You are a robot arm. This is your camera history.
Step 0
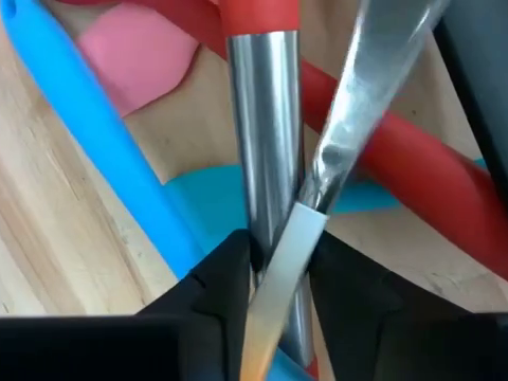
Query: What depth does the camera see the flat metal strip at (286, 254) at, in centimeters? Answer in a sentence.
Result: From the viewpoint of this photo, the flat metal strip at (286, 254) is 9 centimeters away.
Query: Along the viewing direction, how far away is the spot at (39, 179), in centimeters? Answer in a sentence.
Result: The spot at (39, 179) sits 17 centimeters from the camera.
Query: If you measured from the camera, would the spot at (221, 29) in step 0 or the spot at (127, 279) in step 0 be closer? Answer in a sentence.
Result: Of the spot at (221, 29) in step 0 and the spot at (127, 279) in step 0, the lower depth value goes to the spot at (221, 29) in step 0.
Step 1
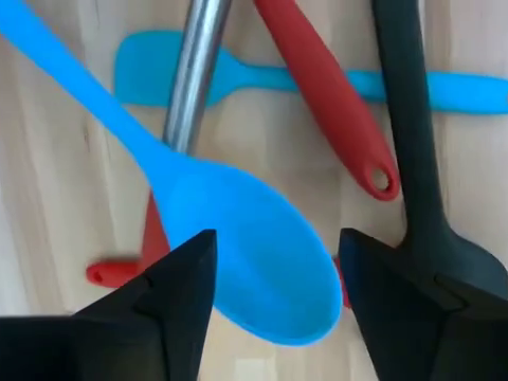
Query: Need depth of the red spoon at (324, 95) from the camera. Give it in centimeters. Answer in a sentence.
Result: The distance from the camera to the red spoon at (324, 95) is 16 centimeters.
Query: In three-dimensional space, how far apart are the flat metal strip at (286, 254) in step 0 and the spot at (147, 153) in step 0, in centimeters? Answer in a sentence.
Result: The 3D distance between the flat metal strip at (286, 254) in step 0 and the spot at (147, 153) in step 0 comes to 8 centimeters.
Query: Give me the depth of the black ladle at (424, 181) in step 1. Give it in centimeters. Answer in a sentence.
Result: The distance between the lens and the black ladle at (424, 181) in step 1 is 17 centimeters.
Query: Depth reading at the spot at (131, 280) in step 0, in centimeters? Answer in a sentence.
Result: The spot at (131, 280) in step 0 is at a depth of 16 centimeters.
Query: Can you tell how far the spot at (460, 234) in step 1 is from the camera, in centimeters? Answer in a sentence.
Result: Looking through the camera, the spot at (460, 234) in step 1 is about 18 centimeters away.
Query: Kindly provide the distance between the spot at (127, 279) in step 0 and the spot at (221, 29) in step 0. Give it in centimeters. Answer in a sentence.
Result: Measured point to point, the spot at (127, 279) in step 0 and the spot at (221, 29) in step 0 are 12 centimeters apart.
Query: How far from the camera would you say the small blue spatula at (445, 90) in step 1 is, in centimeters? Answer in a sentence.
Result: The range from the camera to the small blue spatula at (445, 90) in step 1 is 16 centimeters.
